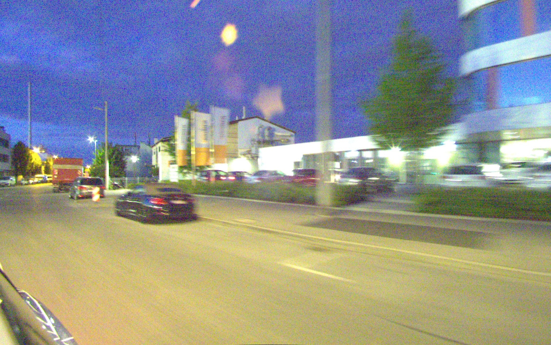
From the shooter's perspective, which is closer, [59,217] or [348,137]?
[59,217]

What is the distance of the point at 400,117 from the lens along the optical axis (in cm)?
1319

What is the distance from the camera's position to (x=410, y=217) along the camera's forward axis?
366 inches

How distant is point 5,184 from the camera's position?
5230cm

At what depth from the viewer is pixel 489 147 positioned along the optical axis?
2101 cm

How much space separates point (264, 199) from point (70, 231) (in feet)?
29.0

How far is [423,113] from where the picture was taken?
1255 centimetres

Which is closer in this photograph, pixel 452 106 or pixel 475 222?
pixel 475 222

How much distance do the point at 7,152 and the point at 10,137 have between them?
4505 mm

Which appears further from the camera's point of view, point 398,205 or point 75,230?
point 398,205

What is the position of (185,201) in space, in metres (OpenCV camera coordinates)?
(-3.06, 1.05, 10.17)

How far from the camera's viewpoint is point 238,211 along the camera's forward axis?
12.5 meters

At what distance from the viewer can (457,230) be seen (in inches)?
291

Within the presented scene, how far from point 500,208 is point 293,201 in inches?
313

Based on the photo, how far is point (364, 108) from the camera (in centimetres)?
1495

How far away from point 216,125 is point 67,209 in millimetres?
10338

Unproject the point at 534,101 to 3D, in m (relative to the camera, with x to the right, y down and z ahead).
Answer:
(13.49, -3.47, 14.65)

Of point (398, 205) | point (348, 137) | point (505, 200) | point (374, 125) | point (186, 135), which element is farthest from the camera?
point (348, 137)

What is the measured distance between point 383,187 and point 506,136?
11.1 m

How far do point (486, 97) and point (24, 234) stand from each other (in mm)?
21513

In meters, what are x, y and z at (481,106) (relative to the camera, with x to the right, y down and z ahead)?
(13.20, -3.96, 17.99)

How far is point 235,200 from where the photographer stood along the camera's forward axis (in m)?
16.6

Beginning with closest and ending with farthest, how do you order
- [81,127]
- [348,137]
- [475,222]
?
1. [475,222]
2. [81,127]
3. [348,137]
